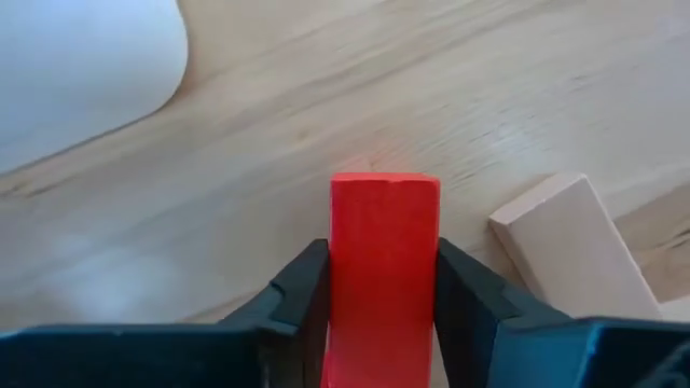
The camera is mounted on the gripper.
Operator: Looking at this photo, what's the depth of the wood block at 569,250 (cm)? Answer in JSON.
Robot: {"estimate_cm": 10.6}
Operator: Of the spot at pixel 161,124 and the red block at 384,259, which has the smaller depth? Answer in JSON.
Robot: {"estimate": "red block at 384,259"}
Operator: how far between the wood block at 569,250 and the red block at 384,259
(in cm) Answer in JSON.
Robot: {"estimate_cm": 6.0}
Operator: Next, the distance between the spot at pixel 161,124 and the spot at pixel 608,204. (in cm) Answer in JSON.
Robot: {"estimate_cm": 15.5}
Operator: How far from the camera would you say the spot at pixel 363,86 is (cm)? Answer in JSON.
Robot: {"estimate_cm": 11.5}
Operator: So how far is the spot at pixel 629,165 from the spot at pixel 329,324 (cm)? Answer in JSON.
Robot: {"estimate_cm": 11.2}
